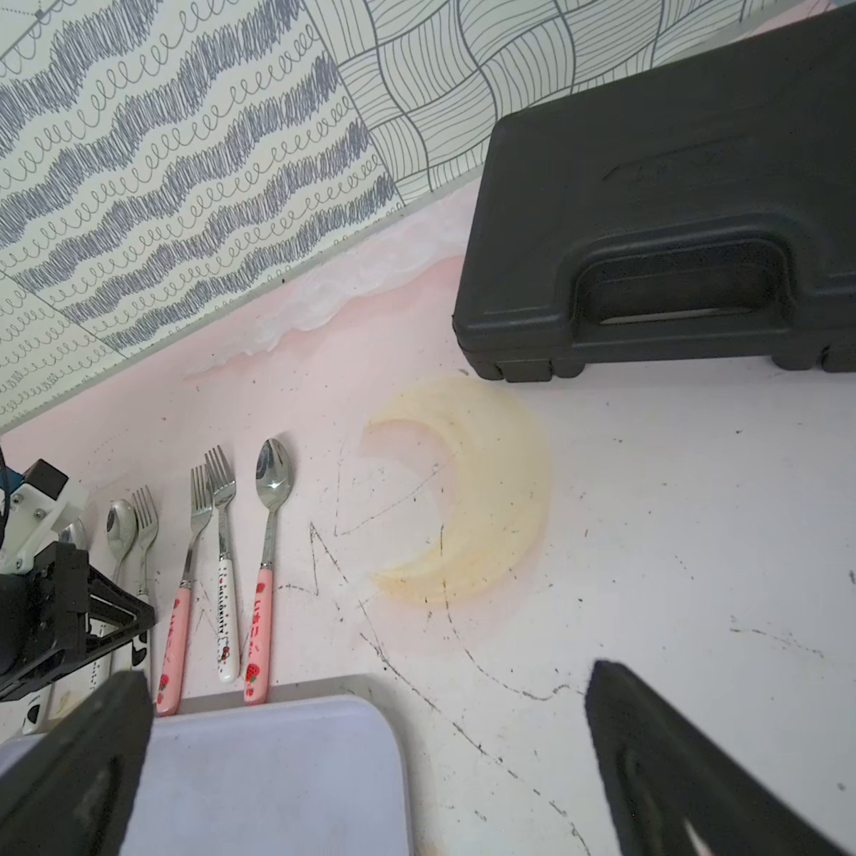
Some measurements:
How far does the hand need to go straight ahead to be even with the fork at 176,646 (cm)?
18.9
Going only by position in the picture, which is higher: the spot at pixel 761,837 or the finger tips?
the finger tips
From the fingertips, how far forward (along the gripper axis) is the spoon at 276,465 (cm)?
26.6
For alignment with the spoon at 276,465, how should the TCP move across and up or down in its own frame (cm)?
left by 7.2; down by 11.3
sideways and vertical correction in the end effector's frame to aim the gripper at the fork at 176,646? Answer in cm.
left by 14.3; down by 21.6
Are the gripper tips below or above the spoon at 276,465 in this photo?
below
